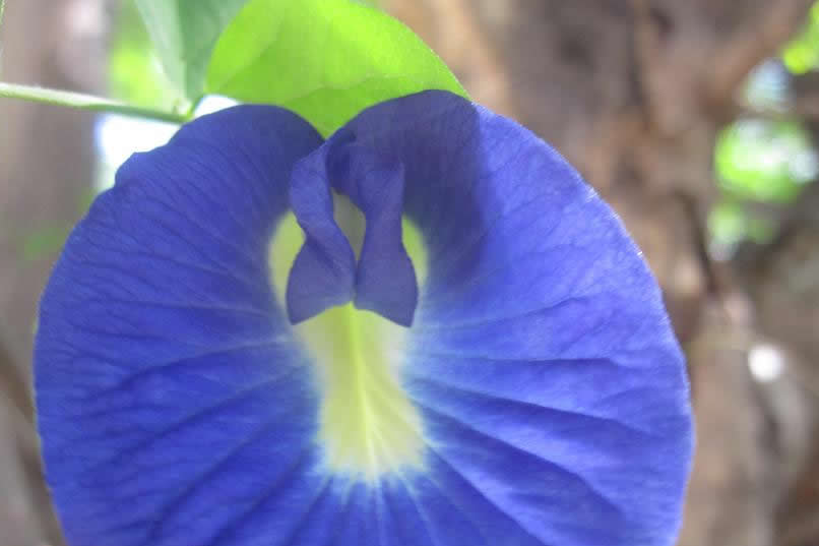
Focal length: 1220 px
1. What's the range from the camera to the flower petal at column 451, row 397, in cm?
8.7
